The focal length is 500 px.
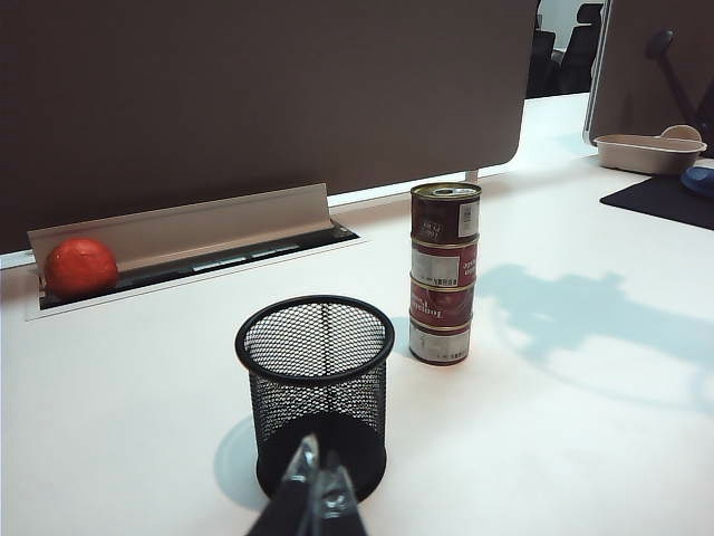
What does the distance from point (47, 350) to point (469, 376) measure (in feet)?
1.21

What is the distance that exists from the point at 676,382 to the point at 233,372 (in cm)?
35.0

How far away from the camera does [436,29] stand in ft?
2.49

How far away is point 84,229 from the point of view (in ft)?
1.95

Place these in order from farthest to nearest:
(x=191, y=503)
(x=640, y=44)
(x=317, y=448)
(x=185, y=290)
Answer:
(x=640, y=44) → (x=185, y=290) → (x=191, y=503) → (x=317, y=448)

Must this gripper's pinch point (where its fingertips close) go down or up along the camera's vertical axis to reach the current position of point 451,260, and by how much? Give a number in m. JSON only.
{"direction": "up", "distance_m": 0.044}

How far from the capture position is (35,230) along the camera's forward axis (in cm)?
57.3

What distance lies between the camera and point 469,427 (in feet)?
1.16

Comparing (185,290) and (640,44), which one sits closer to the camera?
(185,290)

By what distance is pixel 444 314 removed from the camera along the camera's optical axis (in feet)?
1.31

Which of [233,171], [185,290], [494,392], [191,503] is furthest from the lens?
[233,171]

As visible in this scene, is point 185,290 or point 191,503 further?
point 185,290

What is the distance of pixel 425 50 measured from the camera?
76.3cm

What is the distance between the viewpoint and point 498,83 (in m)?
0.86

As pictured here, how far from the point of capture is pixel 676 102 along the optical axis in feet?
3.46

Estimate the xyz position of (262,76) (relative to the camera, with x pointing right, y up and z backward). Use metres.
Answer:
(-0.135, 0.250, -0.659)

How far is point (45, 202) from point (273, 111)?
299 mm

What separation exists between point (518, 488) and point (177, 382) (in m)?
0.27

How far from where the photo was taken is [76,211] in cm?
61.5

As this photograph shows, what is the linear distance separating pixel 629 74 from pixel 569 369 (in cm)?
83.5

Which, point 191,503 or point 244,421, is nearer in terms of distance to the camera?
point 191,503

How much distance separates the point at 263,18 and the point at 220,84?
0.10m

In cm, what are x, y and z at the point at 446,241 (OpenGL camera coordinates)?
(5.9, 2.0, -37.2)

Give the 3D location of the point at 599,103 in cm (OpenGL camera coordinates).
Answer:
(46.5, 33.1, -101.6)

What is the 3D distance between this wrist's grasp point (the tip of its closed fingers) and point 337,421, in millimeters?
187

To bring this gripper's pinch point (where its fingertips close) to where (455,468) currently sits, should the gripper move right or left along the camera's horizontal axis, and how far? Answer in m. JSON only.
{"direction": "right", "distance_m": 0.065}

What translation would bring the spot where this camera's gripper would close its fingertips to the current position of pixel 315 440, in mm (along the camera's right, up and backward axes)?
(-18, -55, -179)
